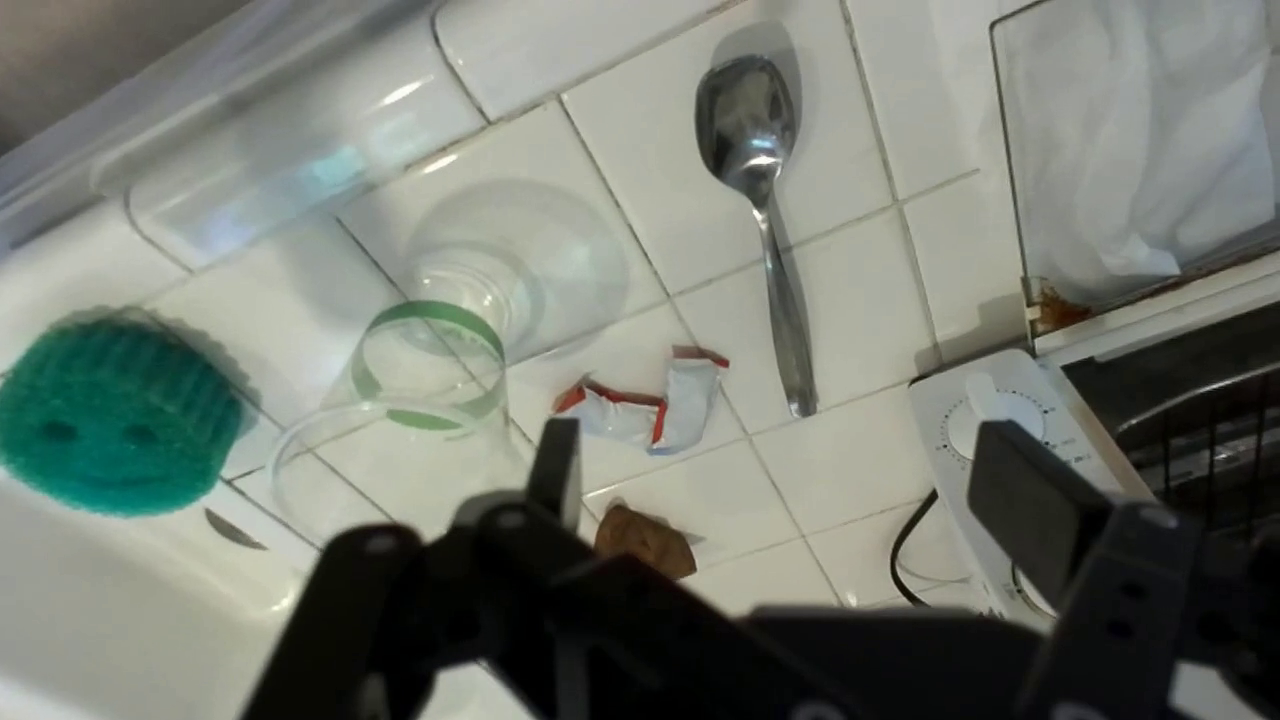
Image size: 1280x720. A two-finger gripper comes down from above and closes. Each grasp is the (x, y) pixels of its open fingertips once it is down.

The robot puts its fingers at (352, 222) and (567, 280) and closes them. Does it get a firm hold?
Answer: No

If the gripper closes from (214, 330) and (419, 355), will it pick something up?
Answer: No

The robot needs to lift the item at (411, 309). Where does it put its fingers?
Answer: [[338, 312], [532, 362]]

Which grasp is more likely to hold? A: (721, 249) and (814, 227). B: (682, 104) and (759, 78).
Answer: A

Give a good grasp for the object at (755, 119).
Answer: [[739, 271], [804, 249]]

